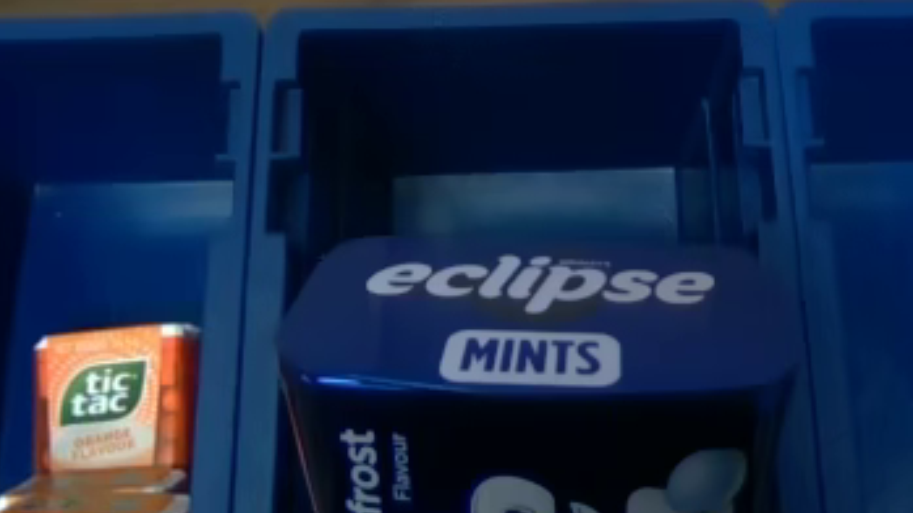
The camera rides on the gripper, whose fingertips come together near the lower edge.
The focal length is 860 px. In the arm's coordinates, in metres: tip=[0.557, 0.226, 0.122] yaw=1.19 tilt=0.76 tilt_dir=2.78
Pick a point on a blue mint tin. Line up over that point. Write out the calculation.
Blue mint tin: at (537, 464)
Going straight down, the gripper lands at: (573, 499)
Offset right in the image ≈ -0.002 m
Offset up in the image ≈ 0.003 m
Image right, in the arm's axes = (cos(yaw), sin(yaw)) = (cos(1.19), sin(1.19)) = (0.372, 0.928)
Image up, in the arm's axes = (-sin(yaw), cos(yaw)) = (-0.928, 0.372)
Move = offset right × image right + offset up × image up = -0.002 × (0.372, 0.928) + 0.003 × (-0.928, 0.372) = (-0.004, -0.001) m
Target = tip + move = (0.557, 0.226) + (-0.004, -0.001) = (0.553, 0.225) m
Length of the move = √((-0.004)² + (-0.001)²) = 0.004 m
Lined up before the move (within 0.02 m)? 0.004 < 0.02, so yes
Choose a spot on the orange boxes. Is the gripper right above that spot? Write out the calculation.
Orange boxes: at (108, 454)
Going straight down, the gripper lands at: (573, 499)
Offset right in the image ≈ -0.112 m
Offset up in the image ≈ 0.003 m
Image right, in the arm's axes = (cos(yaw), sin(yaw)) = (cos(1.19), sin(1.19)) = (0.372, 0.928)
Image up, in the arm's axes = (-sin(yaw), cos(yaw)) = (-0.928, 0.372)
Move = offset right × image right + offset up × image up = -0.112 × (0.372, 0.928) + 0.003 × (-0.928, 0.372) = (-0.044, -0.103) m
Target = tip + move = (0.557, 0.226) + (-0.044, -0.103) = (0.513, 0.123) m
Length of the move = √((-0.044)² + (-0.103)²) = 0.112 m
Lined up (within 0.02 m)? 0.112 ≥ 0.02, so no
